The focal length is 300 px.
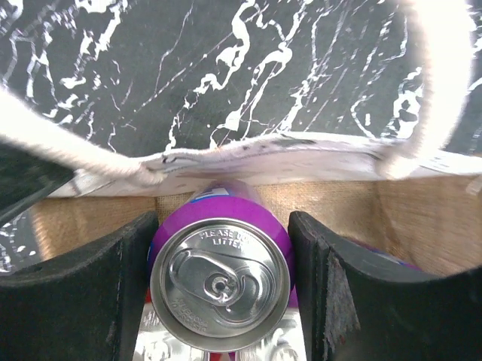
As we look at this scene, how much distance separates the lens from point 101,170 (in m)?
0.112

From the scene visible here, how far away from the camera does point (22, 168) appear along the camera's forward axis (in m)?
0.100

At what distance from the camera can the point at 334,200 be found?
0.268 m

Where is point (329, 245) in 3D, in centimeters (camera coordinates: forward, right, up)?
(9.7, 2.9, -2.0)

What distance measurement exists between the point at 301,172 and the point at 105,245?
0.160m

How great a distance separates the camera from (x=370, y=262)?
0.081 metres

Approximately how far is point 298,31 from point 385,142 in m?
0.198

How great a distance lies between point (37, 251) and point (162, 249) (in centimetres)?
23.4

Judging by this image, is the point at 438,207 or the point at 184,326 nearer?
the point at 184,326

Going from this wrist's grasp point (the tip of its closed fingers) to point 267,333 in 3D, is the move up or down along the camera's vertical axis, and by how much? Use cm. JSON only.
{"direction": "down", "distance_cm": 4.1}

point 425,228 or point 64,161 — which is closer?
point 64,161

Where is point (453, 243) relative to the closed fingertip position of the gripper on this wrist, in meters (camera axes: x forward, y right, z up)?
(0.005, 0.119, -0.015)

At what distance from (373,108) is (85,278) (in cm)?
27.1

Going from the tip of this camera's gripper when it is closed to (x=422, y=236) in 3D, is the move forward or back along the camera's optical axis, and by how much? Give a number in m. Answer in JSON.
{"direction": "forward", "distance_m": 0.035}

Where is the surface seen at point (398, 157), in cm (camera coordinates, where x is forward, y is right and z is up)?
(12.0, 6.4, 1.1)

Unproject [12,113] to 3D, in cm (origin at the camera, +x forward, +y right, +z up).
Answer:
(8.1, -6.3, 1.9)

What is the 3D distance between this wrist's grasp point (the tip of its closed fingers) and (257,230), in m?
0.040

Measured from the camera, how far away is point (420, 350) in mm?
51

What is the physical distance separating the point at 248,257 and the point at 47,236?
83mm

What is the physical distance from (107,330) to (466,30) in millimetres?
359

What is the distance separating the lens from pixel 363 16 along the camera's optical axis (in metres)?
0.273

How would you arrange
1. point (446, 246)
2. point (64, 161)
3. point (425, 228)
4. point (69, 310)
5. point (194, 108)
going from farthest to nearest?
point (194, 108) → point (425, 228) → point (446, 246) → point (64, 161) → point (69, 310)

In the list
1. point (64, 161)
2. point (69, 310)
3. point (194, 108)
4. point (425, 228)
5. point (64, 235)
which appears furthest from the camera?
point (194, 108)

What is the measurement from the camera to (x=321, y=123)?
0.272m

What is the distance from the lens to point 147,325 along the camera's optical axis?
0.155 metres

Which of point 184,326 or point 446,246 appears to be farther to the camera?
point 446,246

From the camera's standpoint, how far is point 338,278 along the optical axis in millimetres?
79
